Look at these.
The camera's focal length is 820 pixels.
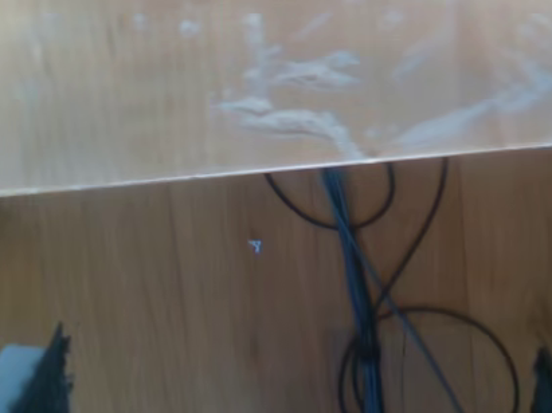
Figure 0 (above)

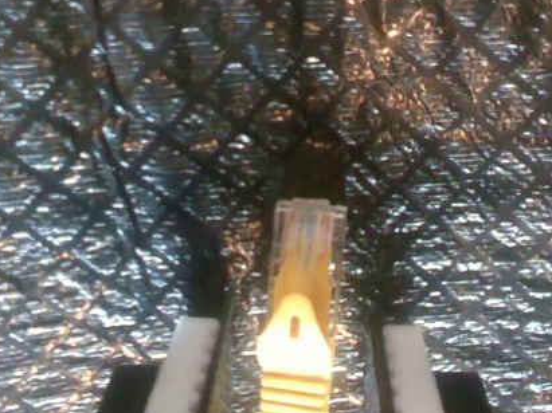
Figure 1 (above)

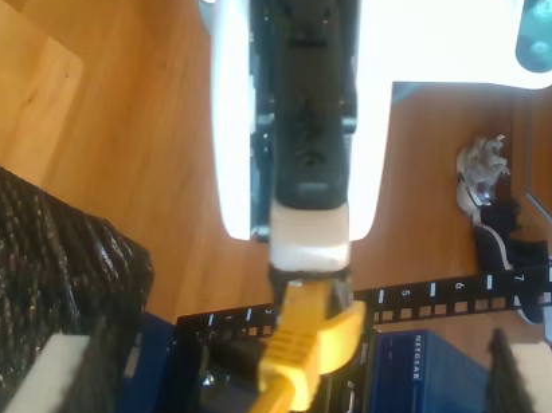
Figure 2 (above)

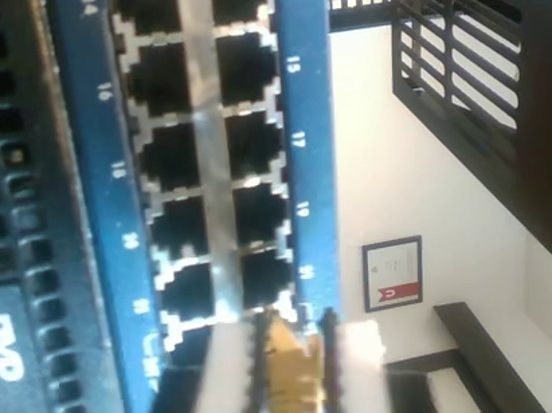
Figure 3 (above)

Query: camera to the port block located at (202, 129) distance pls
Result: 5.5in
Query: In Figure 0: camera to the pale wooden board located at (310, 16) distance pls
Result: 12.0in
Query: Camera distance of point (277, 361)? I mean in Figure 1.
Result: 5.2in
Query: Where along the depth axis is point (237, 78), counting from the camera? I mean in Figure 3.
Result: 5.4in
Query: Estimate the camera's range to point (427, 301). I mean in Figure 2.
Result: 23.7in
